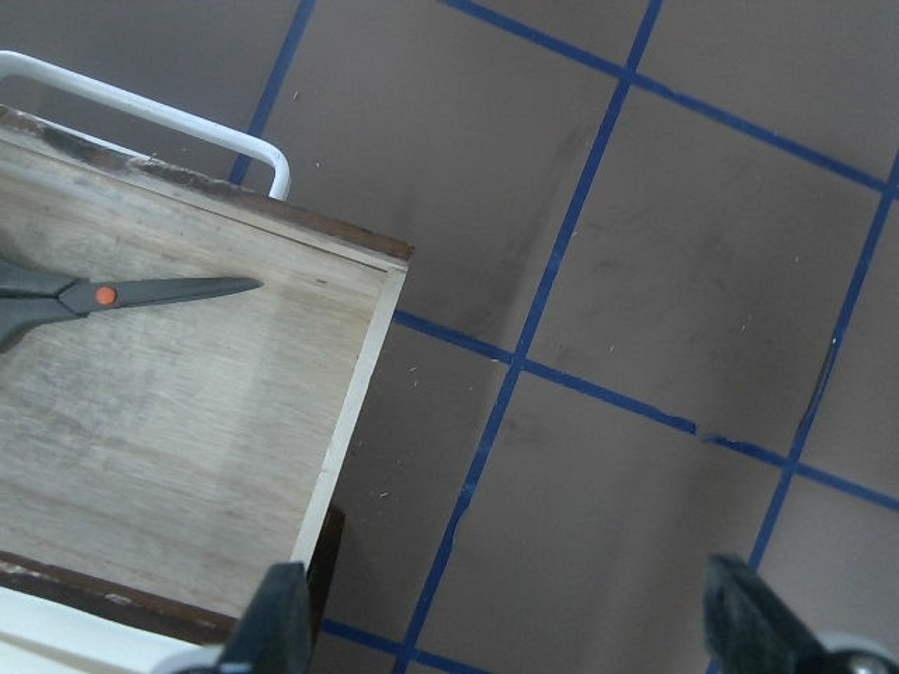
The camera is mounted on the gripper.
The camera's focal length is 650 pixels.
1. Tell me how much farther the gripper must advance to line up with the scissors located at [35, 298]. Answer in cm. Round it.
19
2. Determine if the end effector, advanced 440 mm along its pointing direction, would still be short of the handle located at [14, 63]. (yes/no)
No
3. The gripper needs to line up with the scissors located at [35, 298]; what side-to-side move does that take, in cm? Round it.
24 left
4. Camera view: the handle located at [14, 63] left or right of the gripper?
left
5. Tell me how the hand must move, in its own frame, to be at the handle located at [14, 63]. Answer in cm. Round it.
24 left, then 18 up, then 19 forward
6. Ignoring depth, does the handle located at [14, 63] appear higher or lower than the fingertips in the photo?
Higher
